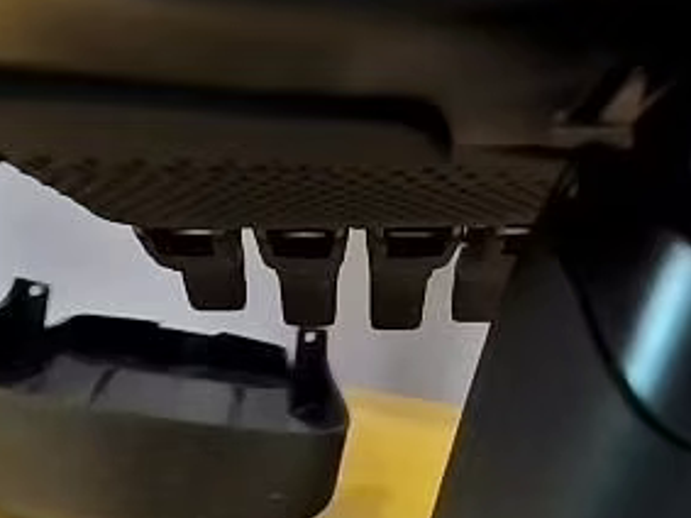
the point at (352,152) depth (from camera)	6.9cm
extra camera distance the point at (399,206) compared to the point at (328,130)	2.3cm
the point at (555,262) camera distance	6.0cm
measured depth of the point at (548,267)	6.1cm
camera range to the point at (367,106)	6.1cm
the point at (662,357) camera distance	4.8cm
